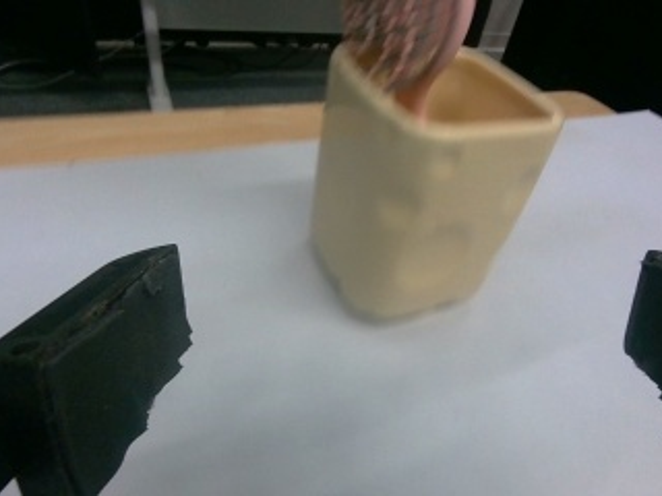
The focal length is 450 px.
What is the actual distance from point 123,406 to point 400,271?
0.459ft

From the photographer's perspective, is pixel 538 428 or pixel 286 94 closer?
pixel 538 428

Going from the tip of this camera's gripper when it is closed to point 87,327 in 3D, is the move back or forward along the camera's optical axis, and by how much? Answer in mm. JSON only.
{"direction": "back", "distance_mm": 48}

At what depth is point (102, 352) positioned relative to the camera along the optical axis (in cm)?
6.6

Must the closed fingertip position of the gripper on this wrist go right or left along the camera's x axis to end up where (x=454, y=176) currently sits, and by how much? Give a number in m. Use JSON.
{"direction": "right", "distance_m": 0.028}

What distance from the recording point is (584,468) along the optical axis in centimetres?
18.5

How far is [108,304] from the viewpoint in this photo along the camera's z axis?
70 millimetres

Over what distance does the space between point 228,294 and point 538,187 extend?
259 millimetres

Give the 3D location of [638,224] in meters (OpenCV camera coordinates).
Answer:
(0.238, -0.019, 0.329)

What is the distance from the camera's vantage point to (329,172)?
20.6 centimetres

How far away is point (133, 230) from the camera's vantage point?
25.7 cm

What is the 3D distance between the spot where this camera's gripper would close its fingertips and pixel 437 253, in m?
0.086

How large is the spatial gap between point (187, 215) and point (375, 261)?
0.130 meters

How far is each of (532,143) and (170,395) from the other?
0.177 m

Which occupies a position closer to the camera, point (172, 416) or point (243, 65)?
point (172, 416)

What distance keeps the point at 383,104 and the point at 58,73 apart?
72.07 inches

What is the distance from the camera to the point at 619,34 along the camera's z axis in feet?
3.248

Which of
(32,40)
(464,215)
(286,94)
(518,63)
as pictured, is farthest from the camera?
(286,94)

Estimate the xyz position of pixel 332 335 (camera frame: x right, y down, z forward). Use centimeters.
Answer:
(0.1, 4.3, 22.0)

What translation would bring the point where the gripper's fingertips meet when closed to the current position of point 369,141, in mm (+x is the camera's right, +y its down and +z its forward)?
(-3, -48, 57)

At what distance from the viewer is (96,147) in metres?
0.338

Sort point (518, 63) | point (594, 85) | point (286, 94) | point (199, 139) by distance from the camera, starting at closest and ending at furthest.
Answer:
point (199, 139)
point (594, 85)
point (518, 63)
point (286, 94)

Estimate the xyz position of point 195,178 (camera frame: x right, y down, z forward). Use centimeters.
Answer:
(-8.7, -4.5, 29.9)

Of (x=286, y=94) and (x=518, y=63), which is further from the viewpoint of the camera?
(x=286, y=94)

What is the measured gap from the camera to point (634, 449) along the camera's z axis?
0.635 ft

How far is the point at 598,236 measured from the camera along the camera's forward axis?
310 millimetres

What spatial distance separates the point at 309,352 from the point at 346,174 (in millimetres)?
85
